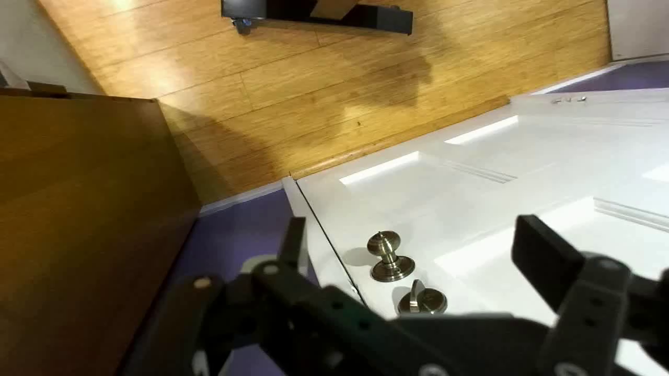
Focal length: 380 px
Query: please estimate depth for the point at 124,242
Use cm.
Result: About 68.9 centimeters from the camera.
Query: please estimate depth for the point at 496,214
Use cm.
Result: About 65.6 centimeters from the camera.
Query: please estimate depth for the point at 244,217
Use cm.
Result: About 113.9 centimeters from the camera.
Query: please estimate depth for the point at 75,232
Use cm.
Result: About 55.1 centimeters from the camera.
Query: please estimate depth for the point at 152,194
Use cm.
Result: About 90.9 centimeters from the camera.
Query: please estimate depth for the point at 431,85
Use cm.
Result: About 138.1 centimeters from the camera.
